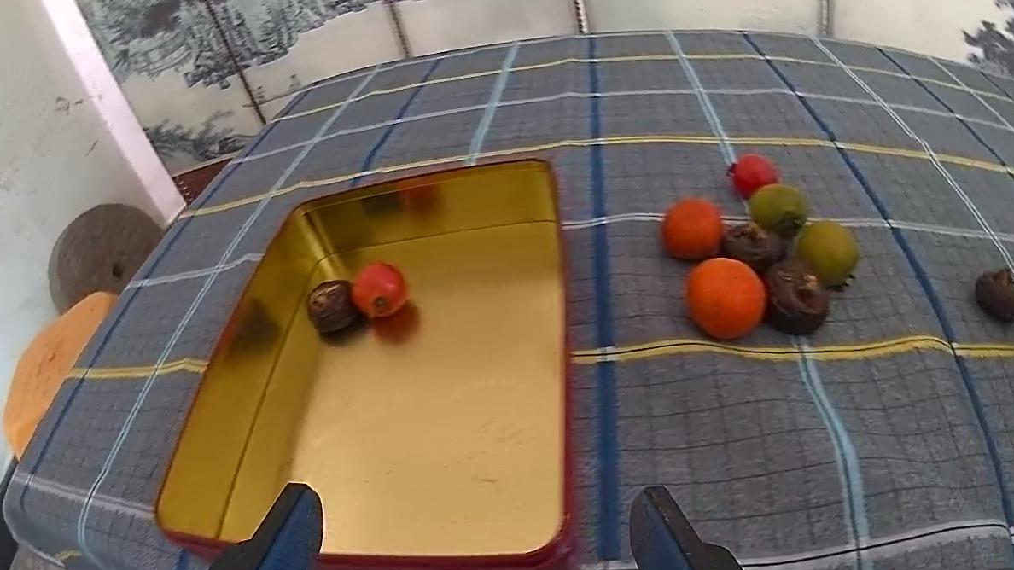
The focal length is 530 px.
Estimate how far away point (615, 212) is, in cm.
32.6
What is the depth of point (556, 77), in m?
0.51
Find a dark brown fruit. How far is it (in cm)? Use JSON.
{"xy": [801, 304], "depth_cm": 22.1}
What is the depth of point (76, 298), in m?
1.23
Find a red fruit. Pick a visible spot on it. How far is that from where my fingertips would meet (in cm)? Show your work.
Where the fingertips would meet: at (472, 488), depth ≈ 13.1 cm
Red fruit: at (378, 288), depth ≈ 29.7 cm
Forward = object depth - fingertip depth = 29.7 - 13.1 = 16.6 cm
Right of the fingertips ≈ -5.4 cm
Down from the fingertips ≈ -7.1 cm
Distance = sqrt(forward^2 + right^2 + down^2) = sqrt(16.6^2 + (-5.4)^2 + (-7.1)^2) = 18.8 cm
